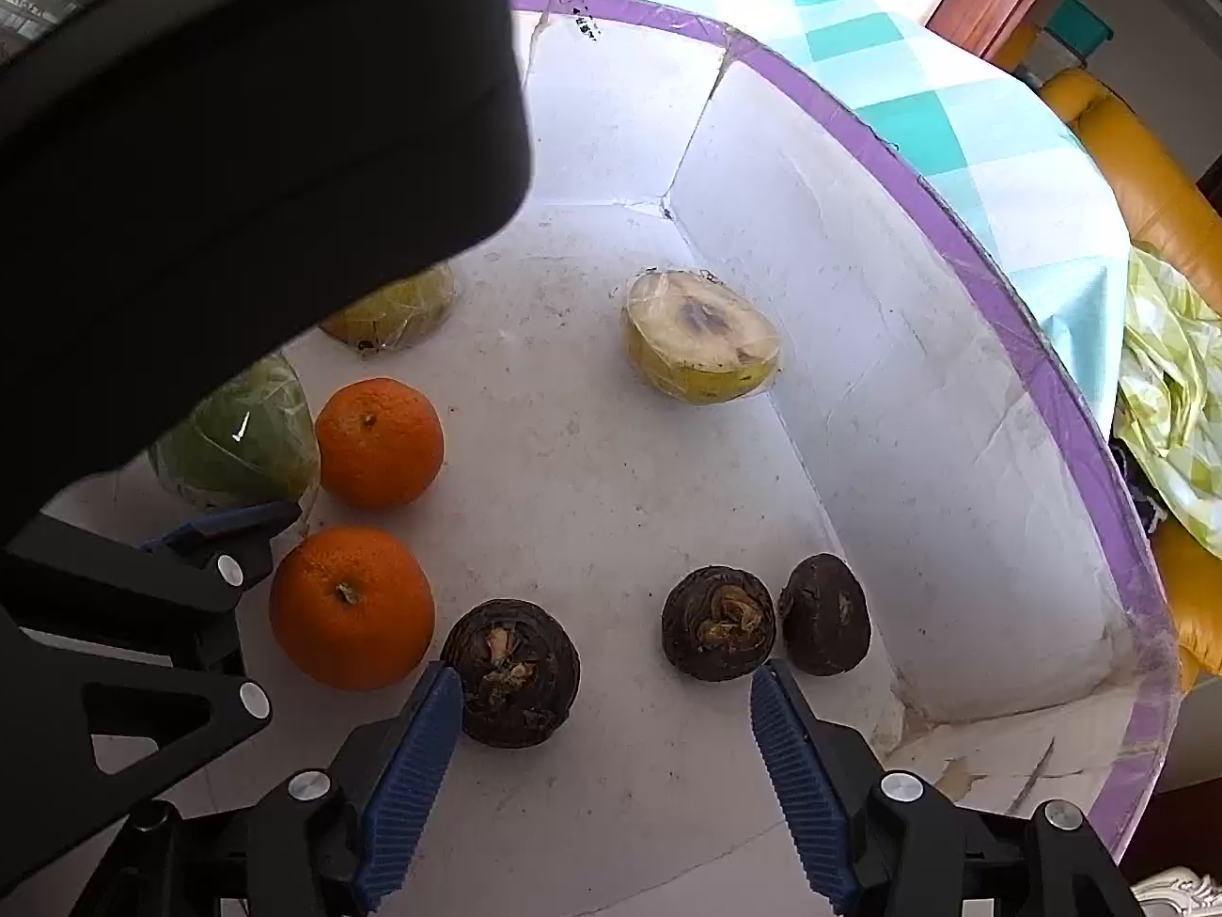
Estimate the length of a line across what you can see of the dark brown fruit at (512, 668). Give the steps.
Physical span ≈ 4.1 cm
Edge pixels: (491, 600), (537, 744)
Apparent span = √((537 − 491)² + (744 − 600)²) = 151 px
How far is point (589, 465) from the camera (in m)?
0.20
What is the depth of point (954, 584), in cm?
17.0
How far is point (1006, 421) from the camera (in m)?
0.14
